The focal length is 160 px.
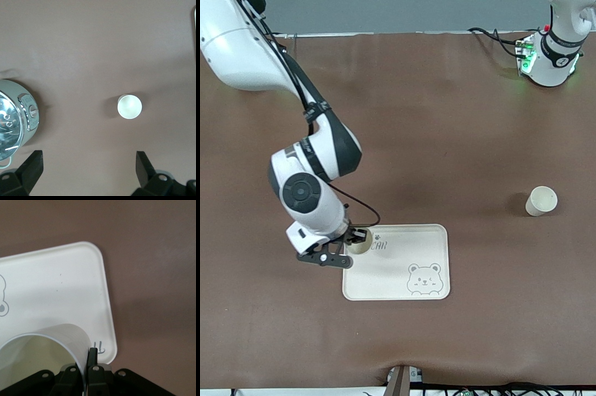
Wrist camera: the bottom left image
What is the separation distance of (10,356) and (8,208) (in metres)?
0.261

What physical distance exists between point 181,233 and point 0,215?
12.34 inches

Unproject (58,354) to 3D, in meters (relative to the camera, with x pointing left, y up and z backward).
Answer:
(0.050, -0.072, -0.198)

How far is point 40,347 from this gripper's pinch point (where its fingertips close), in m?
0.063

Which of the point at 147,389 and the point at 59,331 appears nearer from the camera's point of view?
the point at 147,389

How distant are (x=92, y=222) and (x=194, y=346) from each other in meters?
0.281

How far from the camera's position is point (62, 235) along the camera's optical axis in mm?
274

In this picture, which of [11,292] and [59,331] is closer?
[59,331]

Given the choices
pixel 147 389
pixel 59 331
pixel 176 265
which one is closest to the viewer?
pixel 147 389

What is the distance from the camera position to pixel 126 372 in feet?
0.354

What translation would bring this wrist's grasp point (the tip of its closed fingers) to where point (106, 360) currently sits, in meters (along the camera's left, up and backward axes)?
(-0.026, -0.055, -0.125)

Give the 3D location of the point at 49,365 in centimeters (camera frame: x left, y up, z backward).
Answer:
(5.8, -8.1, -18.8)

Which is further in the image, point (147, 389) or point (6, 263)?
point (6, 263)

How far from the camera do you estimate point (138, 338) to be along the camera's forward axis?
28.5cm

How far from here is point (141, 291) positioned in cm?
27.5

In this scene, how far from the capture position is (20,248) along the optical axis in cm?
28.2

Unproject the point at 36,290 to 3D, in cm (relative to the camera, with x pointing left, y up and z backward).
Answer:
(11.2, 1.4, -28.7)

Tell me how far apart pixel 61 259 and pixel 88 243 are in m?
0.055

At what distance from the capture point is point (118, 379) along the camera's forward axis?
10.4 centimetres

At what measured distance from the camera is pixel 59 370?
19.1 centimetres

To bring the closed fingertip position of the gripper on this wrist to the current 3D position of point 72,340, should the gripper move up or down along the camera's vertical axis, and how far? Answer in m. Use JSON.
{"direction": "up", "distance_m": 0.023}

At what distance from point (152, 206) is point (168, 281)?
0.128 metres

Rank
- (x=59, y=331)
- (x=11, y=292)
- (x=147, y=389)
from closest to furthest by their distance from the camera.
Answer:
(x=147, y=389) → (x=59, y=331) → (x=11, y=292)

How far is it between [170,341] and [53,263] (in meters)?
0.250

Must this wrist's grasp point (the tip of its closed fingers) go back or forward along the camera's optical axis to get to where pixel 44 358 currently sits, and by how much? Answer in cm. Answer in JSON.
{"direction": "forward", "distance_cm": 2.3}

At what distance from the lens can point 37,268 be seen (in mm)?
282

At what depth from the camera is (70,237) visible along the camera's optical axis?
0.896 ft
